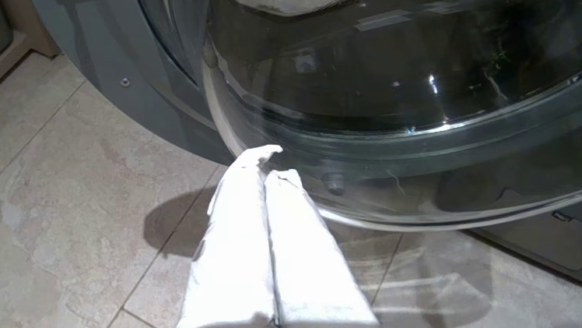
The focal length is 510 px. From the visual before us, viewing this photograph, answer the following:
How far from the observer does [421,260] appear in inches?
32.28

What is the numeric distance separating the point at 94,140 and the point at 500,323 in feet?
2.341

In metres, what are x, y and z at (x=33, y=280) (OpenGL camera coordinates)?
(-0.390, -0.176, -0.709)

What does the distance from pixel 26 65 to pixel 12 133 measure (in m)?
0.167

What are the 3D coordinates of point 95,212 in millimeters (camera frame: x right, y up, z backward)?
(-318, -78, -786)

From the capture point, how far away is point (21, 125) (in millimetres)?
866

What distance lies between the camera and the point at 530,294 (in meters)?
0.803

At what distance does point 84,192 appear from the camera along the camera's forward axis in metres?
0.805

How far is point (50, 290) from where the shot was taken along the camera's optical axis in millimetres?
705

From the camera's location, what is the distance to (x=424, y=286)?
0.796 m

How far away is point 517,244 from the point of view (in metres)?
0.809

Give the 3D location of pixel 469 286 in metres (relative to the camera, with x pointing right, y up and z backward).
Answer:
(0.268, -0.188, -0.802)

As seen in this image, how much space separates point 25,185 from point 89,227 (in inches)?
5.68

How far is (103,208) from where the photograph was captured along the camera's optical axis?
792 mm

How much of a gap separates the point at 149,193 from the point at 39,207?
0.595 ft

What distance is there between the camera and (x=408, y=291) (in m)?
0.790

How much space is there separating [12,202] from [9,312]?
0.192m

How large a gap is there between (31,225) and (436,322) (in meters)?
0.643
